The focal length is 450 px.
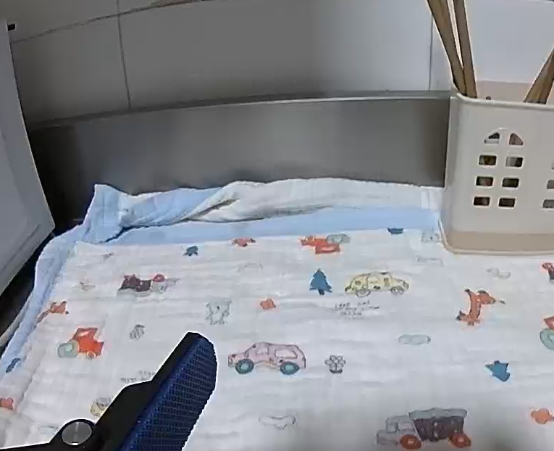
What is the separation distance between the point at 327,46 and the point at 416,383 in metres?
0.32

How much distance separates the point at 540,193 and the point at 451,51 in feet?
0.47

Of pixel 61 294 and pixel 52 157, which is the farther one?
pixel 52 157

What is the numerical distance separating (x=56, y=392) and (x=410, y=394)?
25.1 cm

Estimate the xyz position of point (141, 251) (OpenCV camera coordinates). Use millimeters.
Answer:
(-137, 26, 432)

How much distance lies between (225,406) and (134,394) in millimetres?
195

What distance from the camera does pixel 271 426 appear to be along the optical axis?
250 mm

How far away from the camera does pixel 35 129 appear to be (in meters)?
0.47

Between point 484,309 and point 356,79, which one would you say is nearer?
point 484,309

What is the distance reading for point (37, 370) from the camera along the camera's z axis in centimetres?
30.3

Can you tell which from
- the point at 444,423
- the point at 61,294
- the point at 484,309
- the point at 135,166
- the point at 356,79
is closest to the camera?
the point at 444,423

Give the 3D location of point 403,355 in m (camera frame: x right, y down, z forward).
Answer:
(0.082, 0.088, 0.283)

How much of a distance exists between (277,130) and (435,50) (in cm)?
18.0

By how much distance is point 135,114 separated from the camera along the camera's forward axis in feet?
1.48

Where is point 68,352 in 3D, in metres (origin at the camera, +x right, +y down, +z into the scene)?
(-0.173, 0.098, 0.321)

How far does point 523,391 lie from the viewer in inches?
9.28

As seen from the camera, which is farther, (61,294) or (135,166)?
(135,166)

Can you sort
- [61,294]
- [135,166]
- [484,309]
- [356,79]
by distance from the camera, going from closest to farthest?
[484,309] < [61,294] < [356,79] < [135,166]

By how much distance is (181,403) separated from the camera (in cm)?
9.7

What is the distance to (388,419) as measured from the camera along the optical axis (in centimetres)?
24.2

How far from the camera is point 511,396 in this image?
235 mm

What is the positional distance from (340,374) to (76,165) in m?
0.39

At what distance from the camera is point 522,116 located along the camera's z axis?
28.8 centimetres
